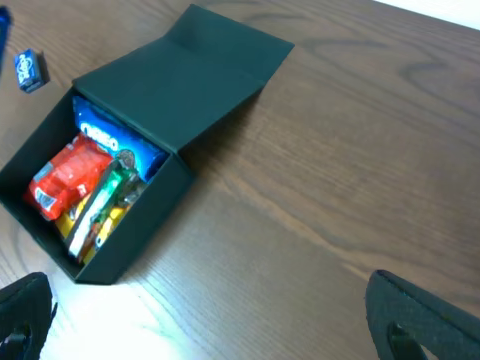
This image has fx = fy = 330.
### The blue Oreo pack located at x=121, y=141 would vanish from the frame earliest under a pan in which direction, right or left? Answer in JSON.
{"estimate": "right"}

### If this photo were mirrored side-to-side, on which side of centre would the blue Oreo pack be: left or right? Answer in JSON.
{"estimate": "right"}

